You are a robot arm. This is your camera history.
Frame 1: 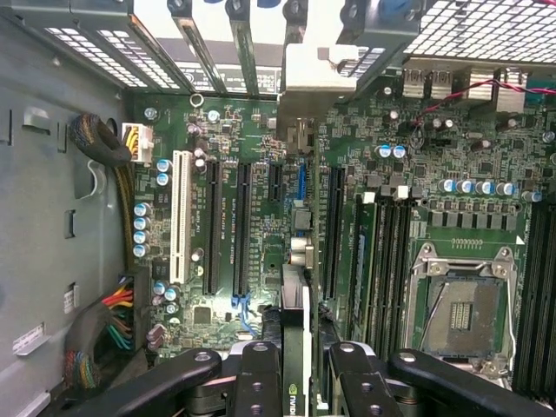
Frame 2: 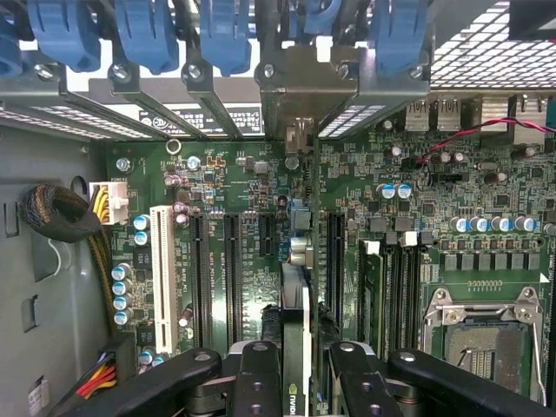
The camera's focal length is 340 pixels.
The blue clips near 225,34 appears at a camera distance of 7.9 centimetres.
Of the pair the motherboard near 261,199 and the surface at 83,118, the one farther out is the motherboard near 261,199.
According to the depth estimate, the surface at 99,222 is 16.8 centimetres from the camera.
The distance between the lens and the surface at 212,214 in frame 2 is 20.5 centimetres.
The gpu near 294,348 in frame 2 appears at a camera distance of 12.6 centimetres.
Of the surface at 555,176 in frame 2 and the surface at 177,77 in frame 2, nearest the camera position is the surface at 177,77 in frame 2.
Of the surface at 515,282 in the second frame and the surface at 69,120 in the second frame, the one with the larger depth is the surface at 515,282 in the second frame.
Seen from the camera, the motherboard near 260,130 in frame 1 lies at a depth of 22.9 centimetres.
